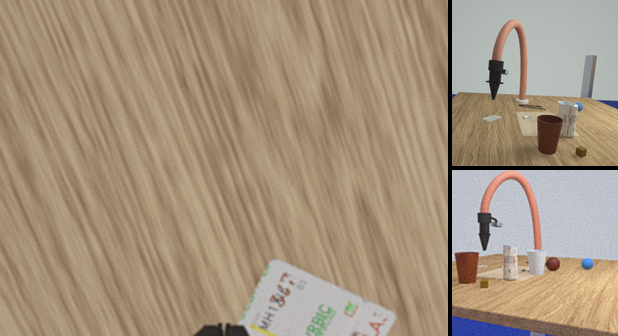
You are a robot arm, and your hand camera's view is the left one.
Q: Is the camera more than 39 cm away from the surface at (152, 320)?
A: no
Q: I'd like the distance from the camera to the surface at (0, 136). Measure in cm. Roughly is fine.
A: Its depth is about 21 cm.
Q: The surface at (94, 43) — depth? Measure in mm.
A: 203 mm from the camera.
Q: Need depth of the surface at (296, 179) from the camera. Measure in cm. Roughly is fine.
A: Roughly 21 cm.
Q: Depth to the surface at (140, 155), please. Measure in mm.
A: It's about 210 mm away.
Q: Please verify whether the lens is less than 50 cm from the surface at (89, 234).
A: yes
